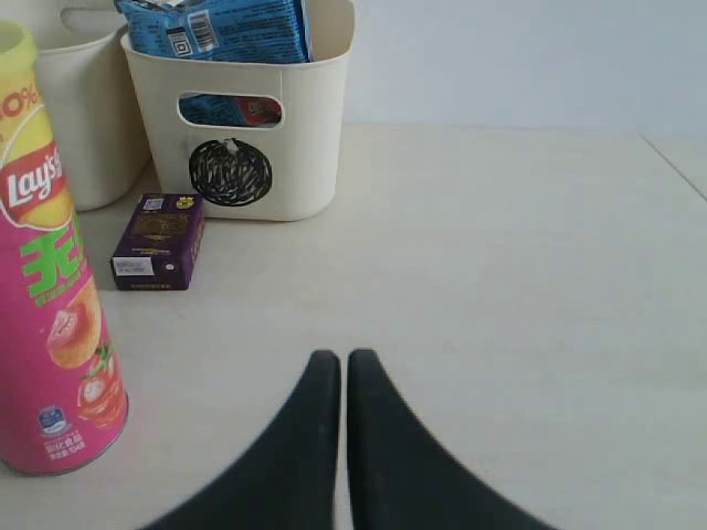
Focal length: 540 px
Which is closest to the gripper fingers — the dark purple carton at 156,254 or the tall pink chip can?
Answer:
The nearer one: the tall pink chip can.
Estimate how far the circle bin at 295,151 sits to the left or right of the gripper tips.
Answer:
4.0 cm to the left, approximately.
How much more must the gripper move forward for its fingers to be level with the circle bin at 295,151?
Answer:
Around 32.7 cm forward.
